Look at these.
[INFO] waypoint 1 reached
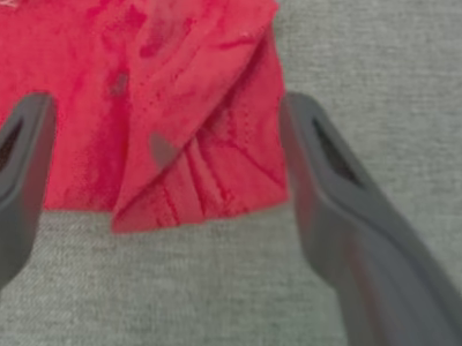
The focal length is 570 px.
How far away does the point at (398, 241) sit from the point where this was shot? 79 millimetres
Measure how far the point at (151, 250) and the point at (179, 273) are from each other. 10 millimetres
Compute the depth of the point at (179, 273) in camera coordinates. 155 millimetres
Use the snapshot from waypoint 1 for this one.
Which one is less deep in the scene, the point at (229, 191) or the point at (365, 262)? the point at (365, 262)
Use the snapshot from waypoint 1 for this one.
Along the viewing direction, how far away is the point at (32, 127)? 91 millimetres
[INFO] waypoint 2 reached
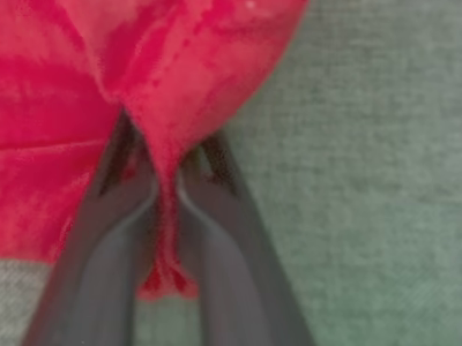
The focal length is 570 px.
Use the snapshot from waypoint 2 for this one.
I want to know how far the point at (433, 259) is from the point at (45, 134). 68 millimetres
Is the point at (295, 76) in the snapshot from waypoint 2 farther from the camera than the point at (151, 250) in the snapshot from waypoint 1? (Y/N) N
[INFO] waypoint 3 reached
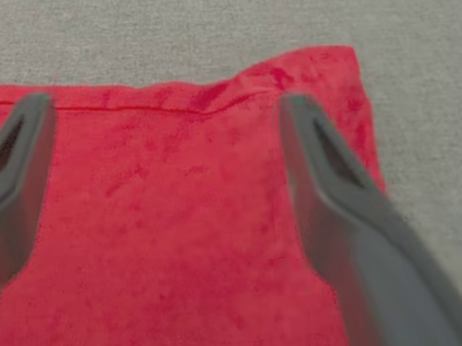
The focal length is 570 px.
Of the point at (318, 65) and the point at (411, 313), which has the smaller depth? the point at (411, 313)
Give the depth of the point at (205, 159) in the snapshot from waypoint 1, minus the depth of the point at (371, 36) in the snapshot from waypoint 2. 58 millimetres
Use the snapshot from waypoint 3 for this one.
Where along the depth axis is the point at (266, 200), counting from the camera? 208 millimetres
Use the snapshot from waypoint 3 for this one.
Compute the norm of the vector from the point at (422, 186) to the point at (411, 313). 154 millimetres
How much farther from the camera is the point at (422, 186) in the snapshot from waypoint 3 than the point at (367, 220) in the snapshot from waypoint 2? 120 millimetres
